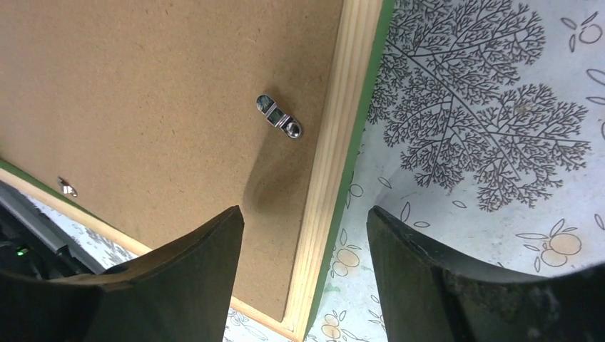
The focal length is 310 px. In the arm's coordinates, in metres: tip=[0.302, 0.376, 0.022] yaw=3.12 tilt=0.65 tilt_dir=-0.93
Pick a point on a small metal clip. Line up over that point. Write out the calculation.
Small metal clip: pixel (280, 120)
Where the gripper would land: (305, 210)
Gap right in the picture ≈ -0.010 m
Gap up in the picture ≈ 0.045 m
Picture right, in the arm's axes = (cos(yaw), sin(yaw)) = (cos(3.12), sin(3.12)) = (-1.000, 0.022)
Picture up, in the arm's axes = (-sin(yaw), cos(yaw)) = (-0.022, -1.000)
Move = gap right × picture right + gap up × picture up = -0.010 × (-1.000, 0.022) + 0.045 × (-0.022, -1.000) = (0.009, -0.045) m
Target = tip + move = (0.302, 0.376) + (0.009, -0.045) = (0.311, 0.331) m
Distance to move = √(0.009² + (-0.045)²) = 0.046 m
Lined up before the move (within 0.02 m)? 0.046 ≥ 0.02, so no
